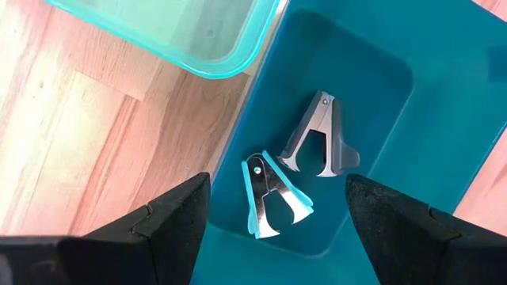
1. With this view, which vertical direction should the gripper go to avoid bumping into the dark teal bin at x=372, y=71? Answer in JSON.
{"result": "down"}
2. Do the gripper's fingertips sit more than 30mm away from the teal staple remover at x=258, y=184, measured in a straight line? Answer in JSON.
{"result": true}
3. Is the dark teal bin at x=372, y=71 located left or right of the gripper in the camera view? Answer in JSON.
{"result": "right"}
